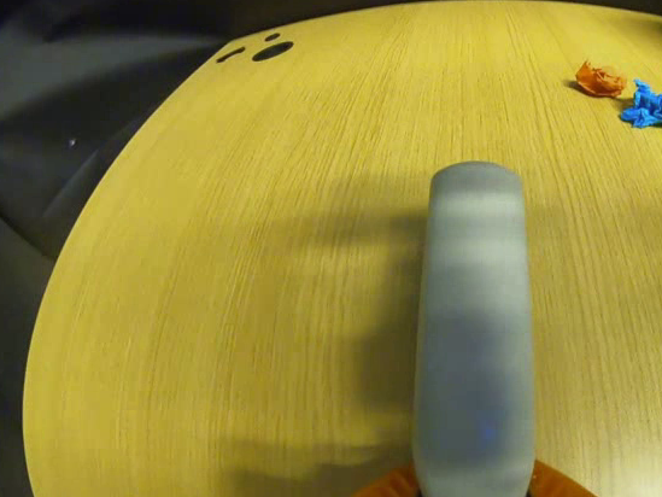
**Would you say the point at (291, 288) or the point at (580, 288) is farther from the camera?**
The farther one is the point at (291, 288).

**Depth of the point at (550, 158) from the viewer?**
Approximately 194 millimetres.

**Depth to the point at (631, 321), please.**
I'd estimate 125 millimetres.

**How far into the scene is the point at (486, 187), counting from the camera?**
The depth is 132 millimetres.

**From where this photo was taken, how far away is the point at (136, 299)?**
Roughly 236 millimetres.

